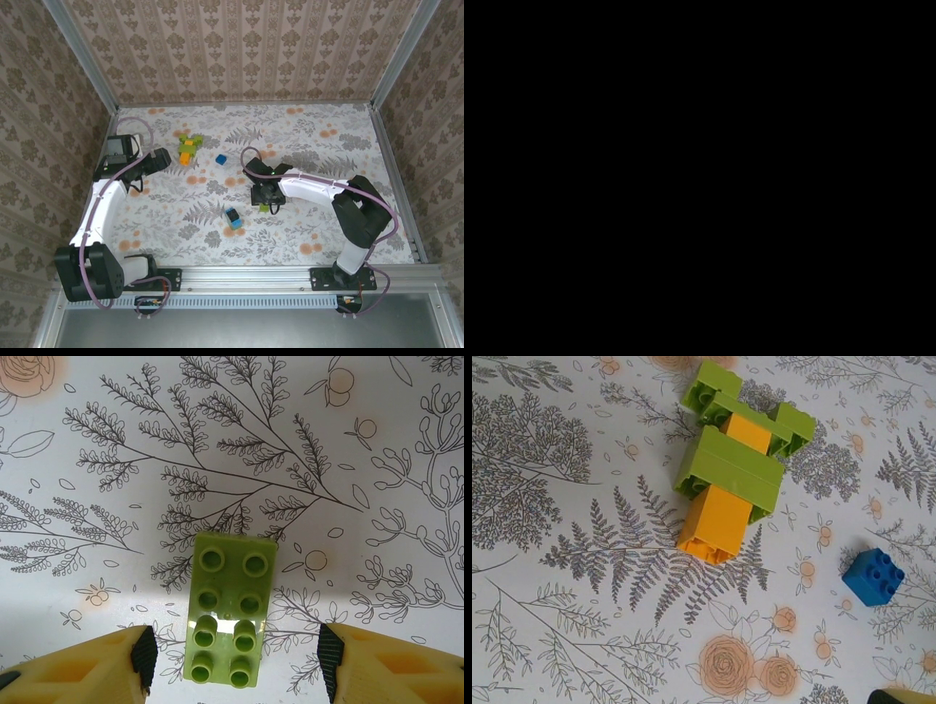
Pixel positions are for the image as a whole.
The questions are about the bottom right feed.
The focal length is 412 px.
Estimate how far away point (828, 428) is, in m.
0.346
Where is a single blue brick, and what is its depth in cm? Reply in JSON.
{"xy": [873, 576], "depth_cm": 30.9}
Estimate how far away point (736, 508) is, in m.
0.265
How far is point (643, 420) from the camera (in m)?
0.293
